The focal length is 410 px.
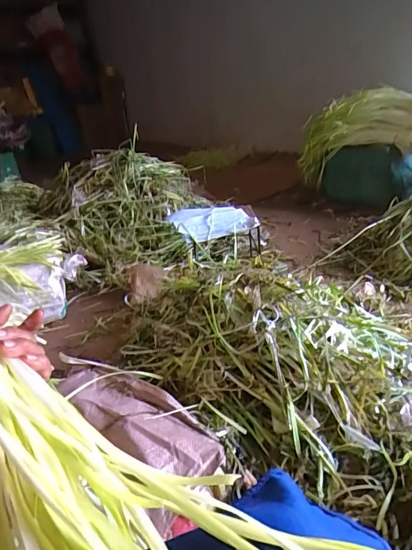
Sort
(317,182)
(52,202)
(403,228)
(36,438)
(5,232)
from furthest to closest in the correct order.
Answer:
1. (317,182)
2. (52,202)
3. (5,232)
4. (403,228)
5. (36,438)

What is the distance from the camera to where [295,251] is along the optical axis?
5.643ft

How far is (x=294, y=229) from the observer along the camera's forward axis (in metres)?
1.972

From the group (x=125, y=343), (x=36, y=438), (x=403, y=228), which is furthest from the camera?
(x=403, y=228)

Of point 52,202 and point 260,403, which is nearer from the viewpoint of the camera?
point 260,403

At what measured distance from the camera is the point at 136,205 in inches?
66.69

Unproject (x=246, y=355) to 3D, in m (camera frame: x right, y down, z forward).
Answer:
(0.088, 0.173, 0.870)

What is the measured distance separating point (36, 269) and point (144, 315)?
13.98 inches

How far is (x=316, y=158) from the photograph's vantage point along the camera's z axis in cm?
219.5

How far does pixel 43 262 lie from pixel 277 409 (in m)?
0.857

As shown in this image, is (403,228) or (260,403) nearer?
(260,403)

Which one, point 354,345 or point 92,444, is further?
point 354,345

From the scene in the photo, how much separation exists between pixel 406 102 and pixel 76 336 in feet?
6.296

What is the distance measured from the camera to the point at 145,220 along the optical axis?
1748mm

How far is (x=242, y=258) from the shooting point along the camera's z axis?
161.4 centimetres

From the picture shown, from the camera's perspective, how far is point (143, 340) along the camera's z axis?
1131mm

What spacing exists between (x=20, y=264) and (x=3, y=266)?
49mm

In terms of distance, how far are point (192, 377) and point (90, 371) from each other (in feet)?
0.726

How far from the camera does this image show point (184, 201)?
6.174ft

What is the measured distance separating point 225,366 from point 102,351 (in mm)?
449

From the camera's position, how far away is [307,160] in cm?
223.1

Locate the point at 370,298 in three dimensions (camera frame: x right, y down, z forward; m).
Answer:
(0.501, 0.071, 1.237)

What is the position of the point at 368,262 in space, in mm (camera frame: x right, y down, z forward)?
(577, -44, 1439)
